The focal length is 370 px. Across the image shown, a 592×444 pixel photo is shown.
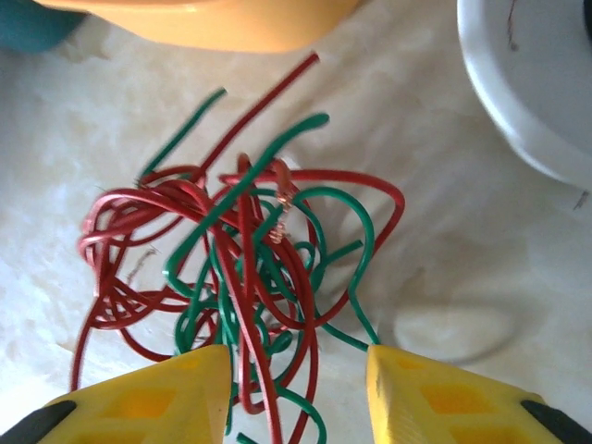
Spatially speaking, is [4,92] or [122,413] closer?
[122,413]

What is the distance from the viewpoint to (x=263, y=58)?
175 millimetres

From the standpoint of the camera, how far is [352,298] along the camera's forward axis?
0.155m

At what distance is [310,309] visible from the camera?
0.131 meters

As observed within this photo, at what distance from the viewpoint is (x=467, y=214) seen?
0.460 ft

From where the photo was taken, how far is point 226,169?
183mm

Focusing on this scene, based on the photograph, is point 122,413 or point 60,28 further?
point 60,28

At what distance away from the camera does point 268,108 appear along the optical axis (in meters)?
0.174

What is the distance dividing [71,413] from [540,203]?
15.0cm

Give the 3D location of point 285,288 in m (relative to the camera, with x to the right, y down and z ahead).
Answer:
(-0.004, 0.023, 0.133)

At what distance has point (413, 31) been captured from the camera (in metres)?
0.148

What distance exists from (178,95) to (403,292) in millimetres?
152

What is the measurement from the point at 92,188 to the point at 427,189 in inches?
7.59

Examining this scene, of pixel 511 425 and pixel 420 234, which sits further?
pixel 420 234

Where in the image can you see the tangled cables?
(242, 263)

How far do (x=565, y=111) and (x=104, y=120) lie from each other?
229 millimetres

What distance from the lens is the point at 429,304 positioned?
0.146 m

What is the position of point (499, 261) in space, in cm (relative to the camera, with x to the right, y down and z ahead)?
(7.7, 1.3, 13.6)
